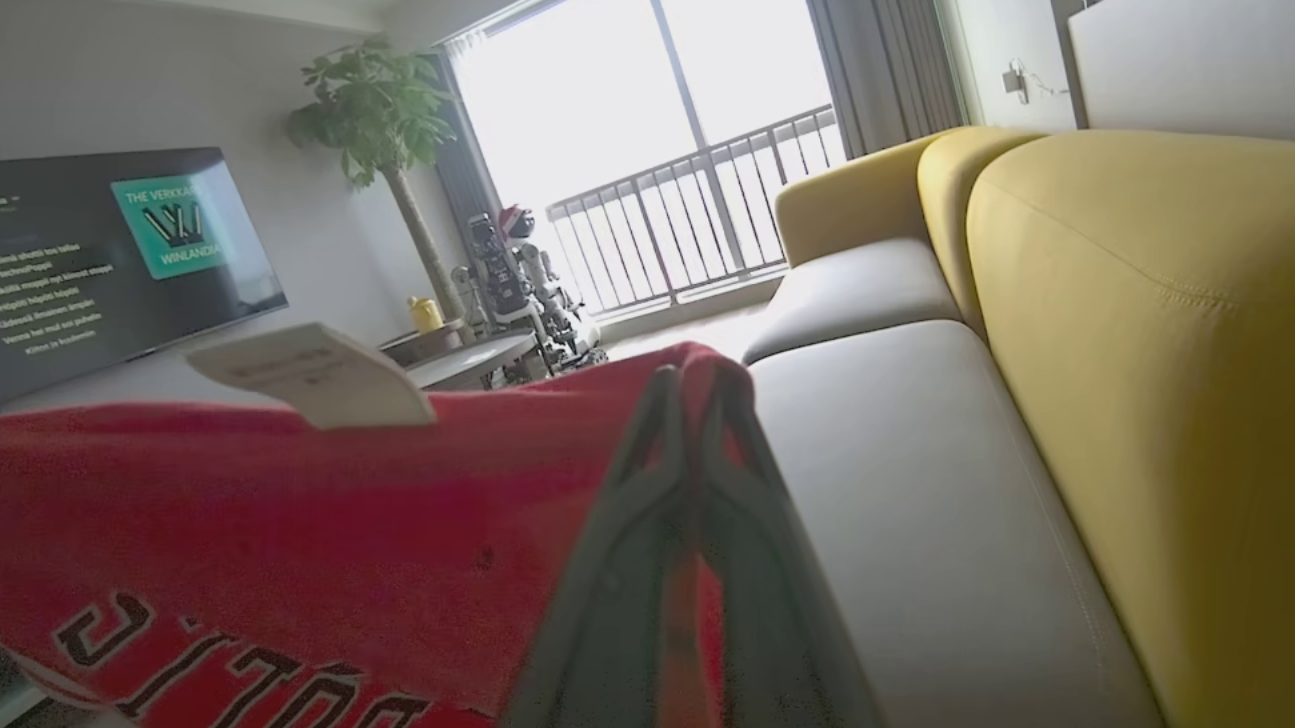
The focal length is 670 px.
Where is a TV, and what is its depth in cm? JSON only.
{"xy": [58, 262], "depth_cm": 191.6}
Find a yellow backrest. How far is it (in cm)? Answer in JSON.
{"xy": [1270, 396], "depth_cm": 37.0}
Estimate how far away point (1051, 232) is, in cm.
75.6
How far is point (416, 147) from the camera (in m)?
2.93
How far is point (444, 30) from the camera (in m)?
3.38
